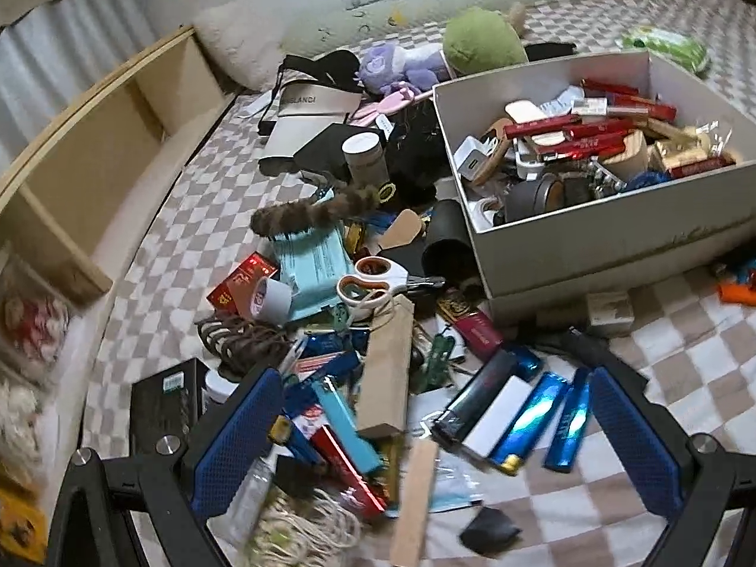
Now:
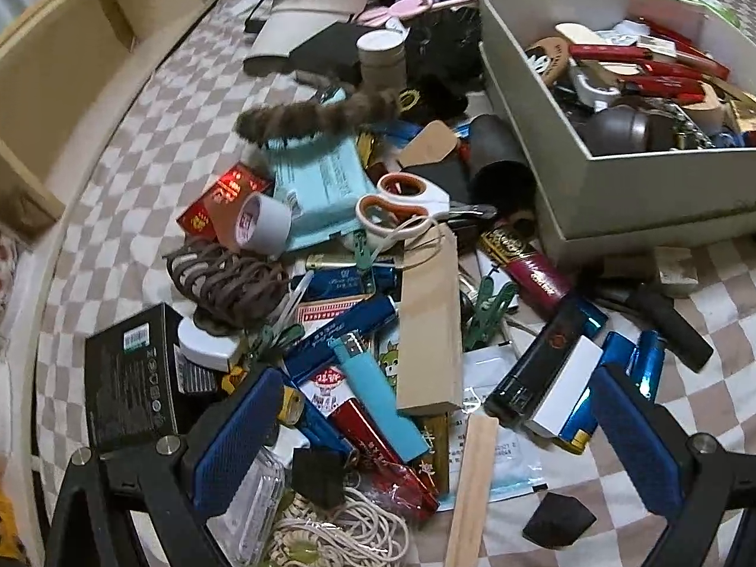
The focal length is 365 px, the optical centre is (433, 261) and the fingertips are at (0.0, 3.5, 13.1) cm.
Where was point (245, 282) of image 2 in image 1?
[254, 341]
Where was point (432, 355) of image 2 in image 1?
[381, 391]
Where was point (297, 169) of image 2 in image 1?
[297, 257]
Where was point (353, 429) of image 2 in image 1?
[324, 446]
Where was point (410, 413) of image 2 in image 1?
[366, 435]
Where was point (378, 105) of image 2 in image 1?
[355, 202]
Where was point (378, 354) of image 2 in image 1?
[350, 395]
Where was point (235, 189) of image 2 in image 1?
[252, 273]
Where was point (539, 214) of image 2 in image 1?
[482, 279]
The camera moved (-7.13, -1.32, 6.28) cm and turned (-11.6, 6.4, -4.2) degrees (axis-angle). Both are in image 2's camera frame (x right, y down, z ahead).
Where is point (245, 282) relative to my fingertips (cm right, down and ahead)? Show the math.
Match in image 1: (254, 341)
Lens distortion: too large to triangulate
Estimated depth ≈ 21.1 cm
Right of the camera ≈ -12.0 cm
Down from the camera ≈ 1.3 cm
From the fingertips = (right, down, depth) − fingertips = (-12.0, 1.3, 21.1) − (0.0, 3.5, 13.1) = (-12.0, -2.2, 8.0) cm
Between the fingers? no
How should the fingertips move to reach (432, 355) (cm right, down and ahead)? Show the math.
Match in image 1: (381, 391)
Lens distortion: small
With the camera's turn undone = (381, 391) rotated by (11.6, -6.4, 4.2) degrees = (335, 309)
Shift in x = 335 − 432 = -97 px
Pixels from centre = 335 − 433 = -98 px
Depth = (focal length × move right − pixels from centre × move ahead) ÷ shift = (365 × (-7.13) − (-98) × 6.28) ÷ (-97) = (-2602.45 − (-615.44)) ÷ (-97) = -1987.01 ÷ (-97) = 20.5 cm
Right of the camera ≈ -0.1 cm
Down from the camera ≈ 5.4 cm
From the fingertips = (right, down, depth) − fingertips = (-0.1, 5.4, 20.5) − (0.0, 3.5, 13.1) = (-0.1, 1.9, 7.4) cm
Between the fingers? no
